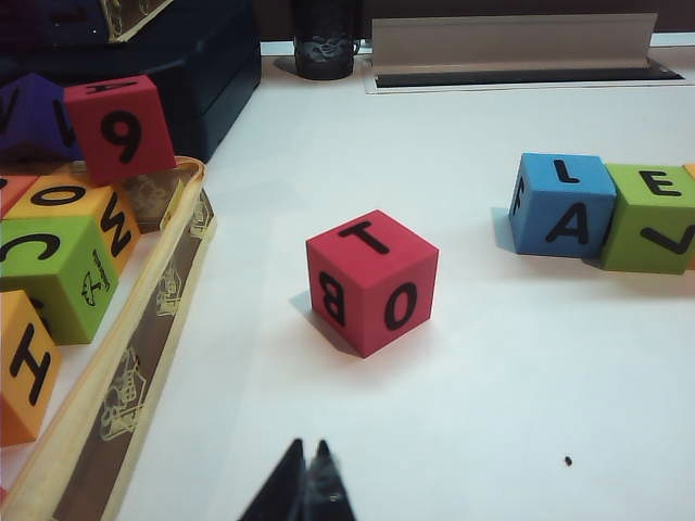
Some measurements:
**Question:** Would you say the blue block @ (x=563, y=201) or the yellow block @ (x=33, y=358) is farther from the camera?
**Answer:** the blue block

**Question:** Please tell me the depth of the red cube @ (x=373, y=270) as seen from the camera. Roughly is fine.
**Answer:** 24cm

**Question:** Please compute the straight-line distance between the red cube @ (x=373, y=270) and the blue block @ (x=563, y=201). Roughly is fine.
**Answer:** 14cm

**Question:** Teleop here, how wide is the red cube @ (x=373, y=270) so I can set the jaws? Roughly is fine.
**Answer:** 8cm

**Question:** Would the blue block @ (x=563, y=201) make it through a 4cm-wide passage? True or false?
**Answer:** false

